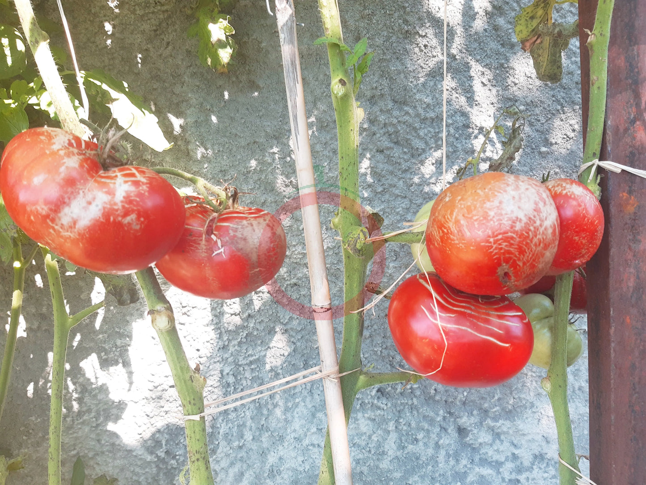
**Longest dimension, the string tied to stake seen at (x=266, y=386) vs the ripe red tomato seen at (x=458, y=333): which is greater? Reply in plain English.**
The string tied to stake is bigger.

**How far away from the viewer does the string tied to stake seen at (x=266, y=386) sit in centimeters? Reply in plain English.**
Around 36.0 cm.

